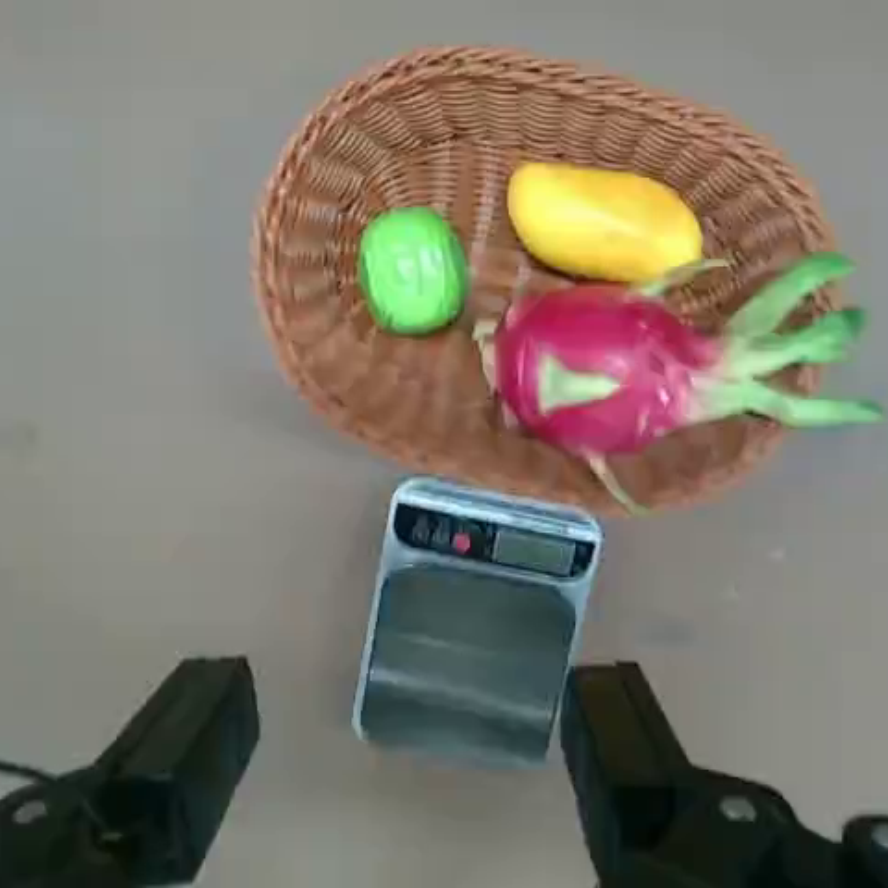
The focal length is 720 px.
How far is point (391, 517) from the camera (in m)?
0.497
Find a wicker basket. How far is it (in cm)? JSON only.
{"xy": [328, 243], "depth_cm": 46.6}
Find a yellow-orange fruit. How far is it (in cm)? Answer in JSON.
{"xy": [600, 222], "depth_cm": 41.0}
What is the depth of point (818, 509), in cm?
50.7
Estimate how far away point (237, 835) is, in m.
0.568
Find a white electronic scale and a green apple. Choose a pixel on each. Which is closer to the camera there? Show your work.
White electronic scale: at (476, 626), depth ≈ 50.7 cm
Green apple: at (413, 269), depth ≈ 40.7 cm
Compare the depths: 40.7 < 50.7
Closer to the camera: green apple
